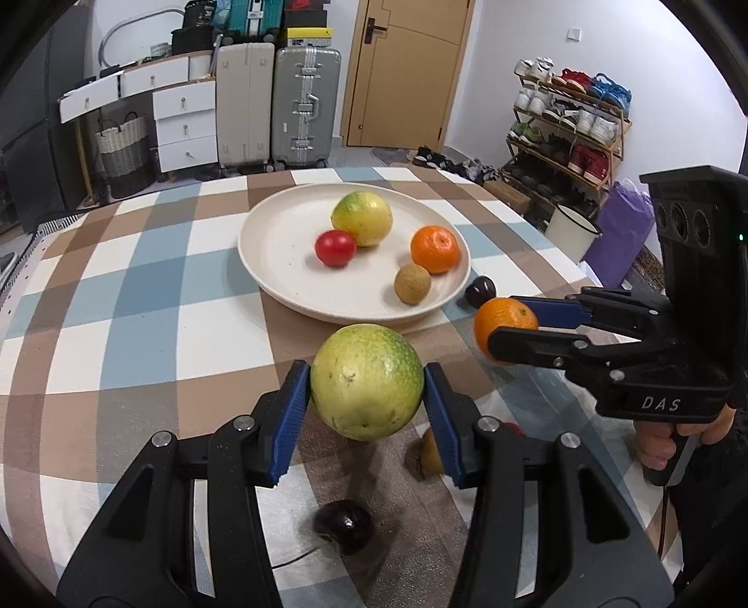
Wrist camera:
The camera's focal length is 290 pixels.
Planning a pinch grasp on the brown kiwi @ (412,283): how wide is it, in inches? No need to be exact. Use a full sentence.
The brown kiwi @ (412,283) measures 1 in across.
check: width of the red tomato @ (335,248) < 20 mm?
No
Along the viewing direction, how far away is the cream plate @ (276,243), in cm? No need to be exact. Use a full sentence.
From where the picture was taken, the cream plate @ (276,243) is about 25 cm away.
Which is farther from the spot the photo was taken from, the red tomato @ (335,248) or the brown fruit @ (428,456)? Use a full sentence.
Of the pair the red tomato @ (335,248) and the brown fruit @ (428,456), the one farther out is the red tomato.
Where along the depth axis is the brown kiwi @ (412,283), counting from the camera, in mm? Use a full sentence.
From the lens, the brown kiwi @ (412,283) is about 203 mm away.
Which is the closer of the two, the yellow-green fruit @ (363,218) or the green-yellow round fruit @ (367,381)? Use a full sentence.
Of the yellow-green fruit @ (363,218) and the green-yellow round fruit @ (367,381), the camera is closer to the green-yellow round fruit.
